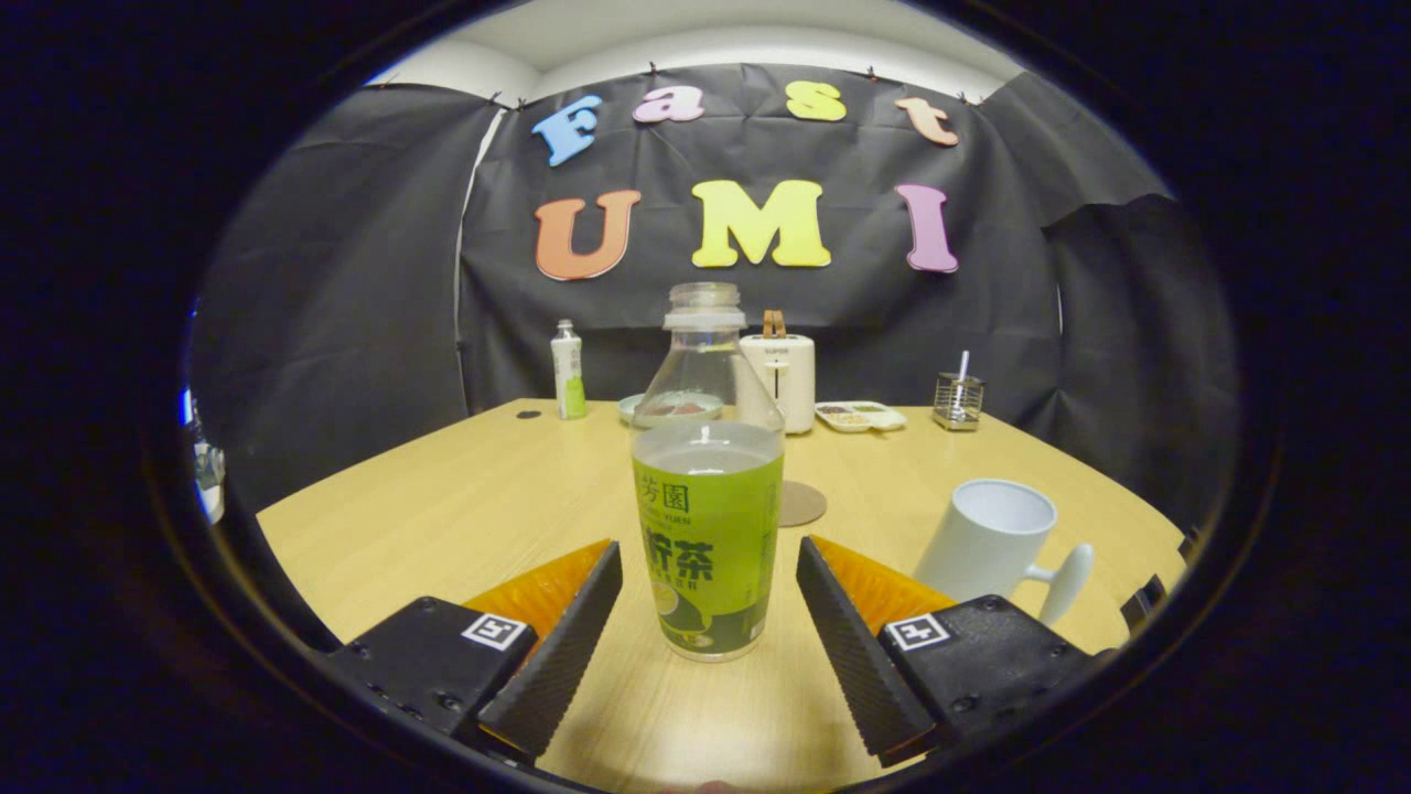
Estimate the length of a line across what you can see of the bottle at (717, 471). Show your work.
Actual size ≈ 5.5 cm
Opposite edges: (634, 471), (782, 471)
Apparent size = 782 − 634 = 148 px
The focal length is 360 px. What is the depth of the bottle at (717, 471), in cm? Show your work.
Depth = focal length × actual size / apparent size = 360 × 5.5 / 148 = 13.4 cm
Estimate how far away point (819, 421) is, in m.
0.62
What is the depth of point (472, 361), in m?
0.84
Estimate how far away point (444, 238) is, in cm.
69.9
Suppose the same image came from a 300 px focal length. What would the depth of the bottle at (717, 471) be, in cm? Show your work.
Depth = focal length × actual size / apparent size = 300 × 5.5 / 148 = 11.1 cm
